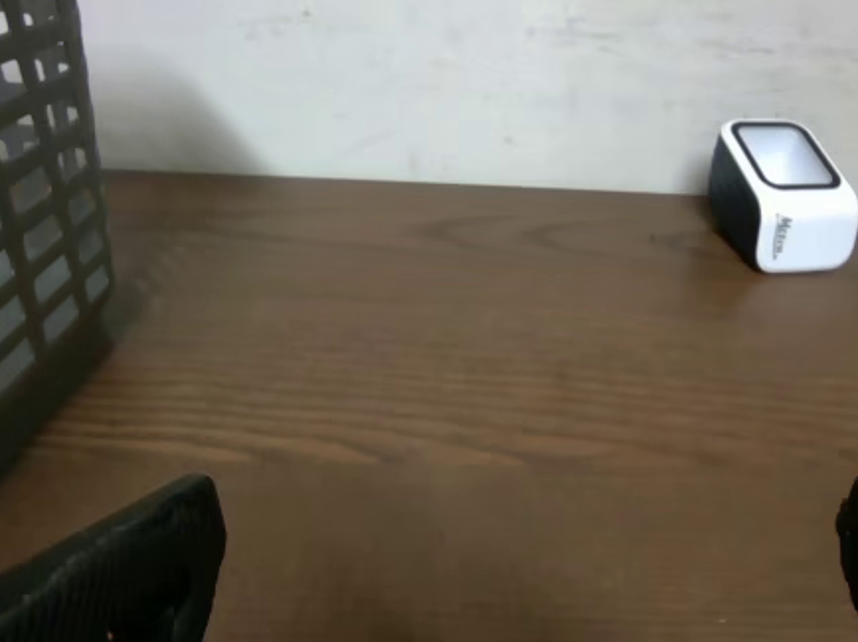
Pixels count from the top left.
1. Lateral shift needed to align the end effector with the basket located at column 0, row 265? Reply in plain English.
0.230m left.
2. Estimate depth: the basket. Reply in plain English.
It's about 0.278m away.
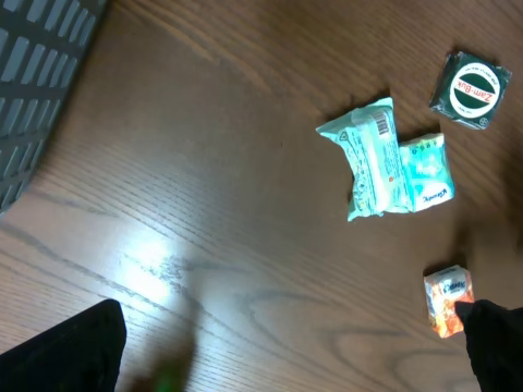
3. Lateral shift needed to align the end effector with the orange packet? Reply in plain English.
0.180m right.
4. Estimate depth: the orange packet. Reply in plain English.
It's about 0.406m away.
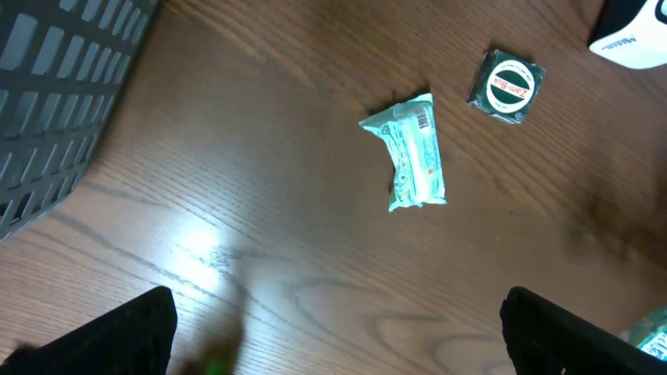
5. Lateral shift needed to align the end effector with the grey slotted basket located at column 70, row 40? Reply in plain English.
0.158m left.
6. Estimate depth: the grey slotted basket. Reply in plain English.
It's about 0.200m away.
